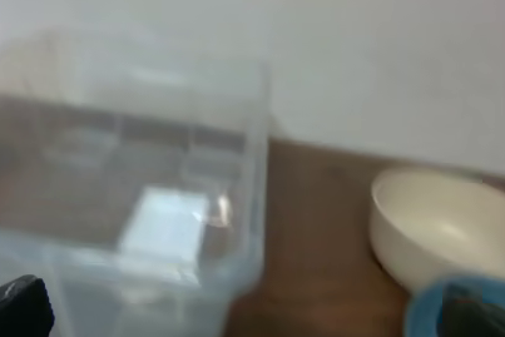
Is the separation between the cream bowl at column 468, row 237 and the tool tip below 18 centimetres? Yes or no? -> no
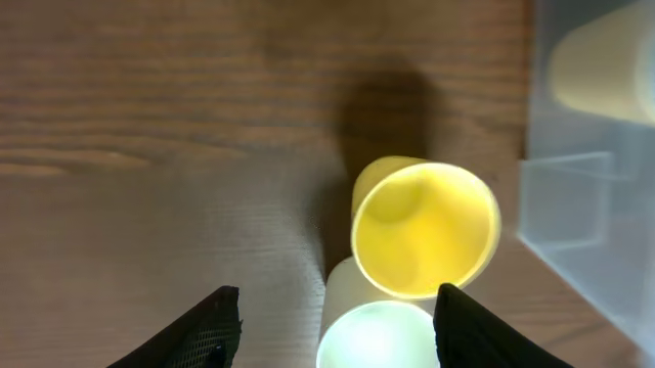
Is the separation between the yellow cup at column 425, row 229 and the tool tip below 7.9 centimetres? Yes or no? -> no
